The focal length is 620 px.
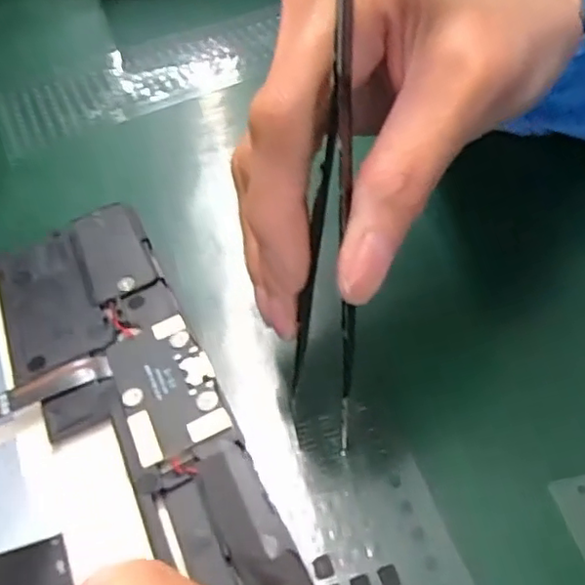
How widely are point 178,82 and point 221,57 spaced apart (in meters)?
0.031

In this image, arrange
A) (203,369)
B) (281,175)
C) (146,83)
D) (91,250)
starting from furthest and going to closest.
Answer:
(146,83) → (91,250) → (203,369) → (281,175)

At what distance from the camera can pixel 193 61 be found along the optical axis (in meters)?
0.313

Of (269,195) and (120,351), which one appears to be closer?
(269,195)

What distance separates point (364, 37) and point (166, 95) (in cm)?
18.6

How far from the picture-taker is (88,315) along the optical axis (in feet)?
0.532

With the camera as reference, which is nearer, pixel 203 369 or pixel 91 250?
pixel 203 369

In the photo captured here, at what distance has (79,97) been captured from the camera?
29.8 cm

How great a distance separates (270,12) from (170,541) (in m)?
0.299

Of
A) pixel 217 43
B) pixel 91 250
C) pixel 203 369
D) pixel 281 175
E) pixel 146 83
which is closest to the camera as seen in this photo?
pixel 281 175

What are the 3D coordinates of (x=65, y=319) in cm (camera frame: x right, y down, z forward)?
(-6.0, 0.7, 16.3)

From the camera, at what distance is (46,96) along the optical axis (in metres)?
0.300

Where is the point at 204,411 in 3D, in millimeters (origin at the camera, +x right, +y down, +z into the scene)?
(-20, 27, 140)

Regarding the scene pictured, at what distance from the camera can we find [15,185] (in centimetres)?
26.7

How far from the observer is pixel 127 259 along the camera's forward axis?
0.174 meters

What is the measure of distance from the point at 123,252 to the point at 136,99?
144 millimetres

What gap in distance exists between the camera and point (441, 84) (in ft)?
0.433

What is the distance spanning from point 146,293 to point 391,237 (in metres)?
0.070

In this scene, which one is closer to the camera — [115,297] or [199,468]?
[199,468]

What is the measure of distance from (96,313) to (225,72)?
19.0 cm

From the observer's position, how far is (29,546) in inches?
5.05

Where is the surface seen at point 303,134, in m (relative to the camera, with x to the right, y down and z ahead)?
(0.002, -0.032, 0.124)

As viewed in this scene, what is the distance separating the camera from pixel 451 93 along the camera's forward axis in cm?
13.1
